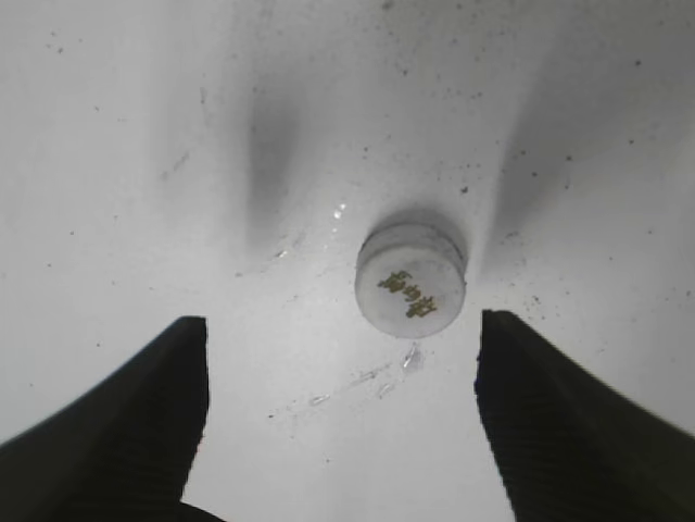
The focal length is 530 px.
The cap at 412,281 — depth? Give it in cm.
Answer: It's about 13.6 centimetres away.
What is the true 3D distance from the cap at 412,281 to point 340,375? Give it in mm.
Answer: The distance is about 47 millimetres.
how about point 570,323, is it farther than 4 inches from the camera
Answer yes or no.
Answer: Yes
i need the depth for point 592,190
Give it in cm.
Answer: Roughly 13.0 centimetres.
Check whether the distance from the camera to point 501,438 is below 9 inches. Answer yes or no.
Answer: Yes
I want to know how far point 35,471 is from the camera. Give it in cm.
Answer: 6.5 centimetres or so.
